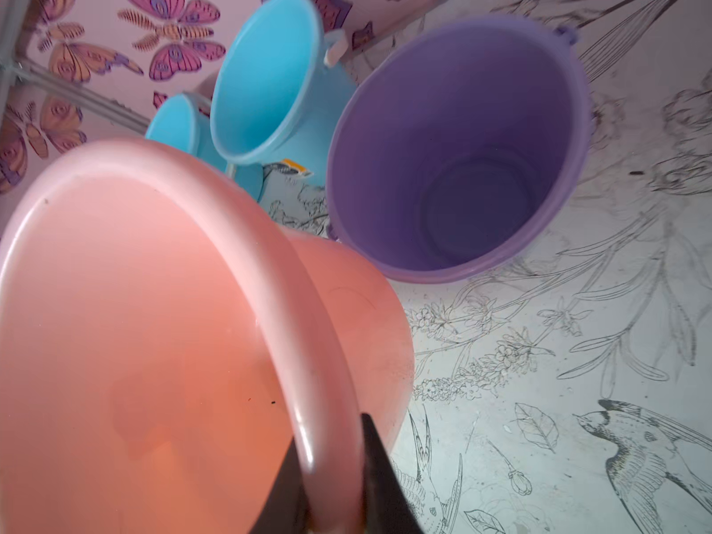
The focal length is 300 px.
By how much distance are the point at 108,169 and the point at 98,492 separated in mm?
139

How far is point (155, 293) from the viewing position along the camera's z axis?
0.463 ft

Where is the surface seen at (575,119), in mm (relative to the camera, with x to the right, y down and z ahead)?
(139, -88, 201)

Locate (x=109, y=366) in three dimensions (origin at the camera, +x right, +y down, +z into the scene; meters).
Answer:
(-0.122, 0.046, 0.140)

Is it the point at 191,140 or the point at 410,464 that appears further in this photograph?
the point at 191,140

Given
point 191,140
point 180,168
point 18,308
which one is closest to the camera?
point 180,168

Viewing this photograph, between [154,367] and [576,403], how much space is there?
1.239 ft

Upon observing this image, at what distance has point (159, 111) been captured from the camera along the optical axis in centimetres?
55.3

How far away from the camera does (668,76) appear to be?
0.318 metres

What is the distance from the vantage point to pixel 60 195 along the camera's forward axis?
9.4 cm

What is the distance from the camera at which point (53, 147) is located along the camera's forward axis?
602 millimetres

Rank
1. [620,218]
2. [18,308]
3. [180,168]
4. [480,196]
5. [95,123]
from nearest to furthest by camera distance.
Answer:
[180,168]
[18,308]
[620,218]
[480,196]
[95,123]

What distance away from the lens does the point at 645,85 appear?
0.326 metres

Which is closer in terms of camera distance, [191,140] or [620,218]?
[620,218]

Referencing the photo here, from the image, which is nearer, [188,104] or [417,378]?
[417,378]

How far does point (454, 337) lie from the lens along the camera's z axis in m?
0.393

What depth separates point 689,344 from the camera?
0.288m

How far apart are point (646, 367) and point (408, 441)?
25.9 cm

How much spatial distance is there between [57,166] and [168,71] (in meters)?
0.694

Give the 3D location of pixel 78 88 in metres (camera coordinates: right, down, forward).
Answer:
(-0.629, -0.377, 0.628)

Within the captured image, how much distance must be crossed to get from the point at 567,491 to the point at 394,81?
419 millimetres

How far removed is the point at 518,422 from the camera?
0.346 meters

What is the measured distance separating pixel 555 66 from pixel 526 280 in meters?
0.207
